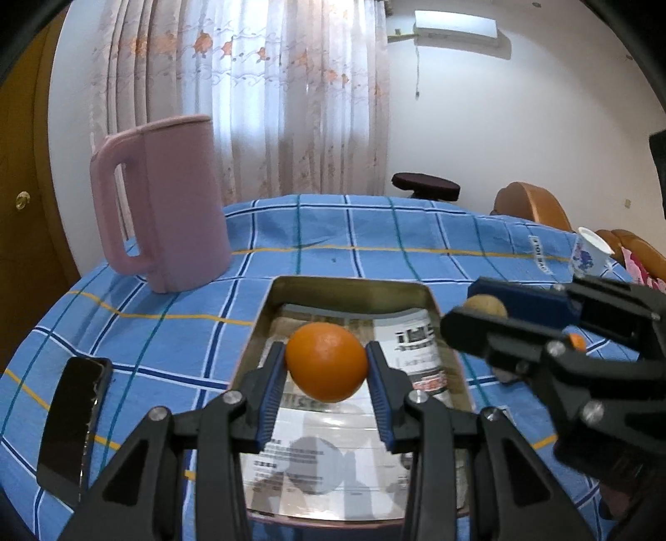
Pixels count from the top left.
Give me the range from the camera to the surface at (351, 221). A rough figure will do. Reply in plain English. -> The surface at (351, 221) sits about 388 mm away.
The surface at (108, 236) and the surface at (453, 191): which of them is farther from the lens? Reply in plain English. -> The surface at (453, 191) is more distant.
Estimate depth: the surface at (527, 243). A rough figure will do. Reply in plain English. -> It's 376 mm away.
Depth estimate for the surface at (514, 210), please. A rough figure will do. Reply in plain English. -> About 1276 mm from the camera.
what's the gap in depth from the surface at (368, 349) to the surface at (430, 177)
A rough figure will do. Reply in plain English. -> Just about 1904 mm.
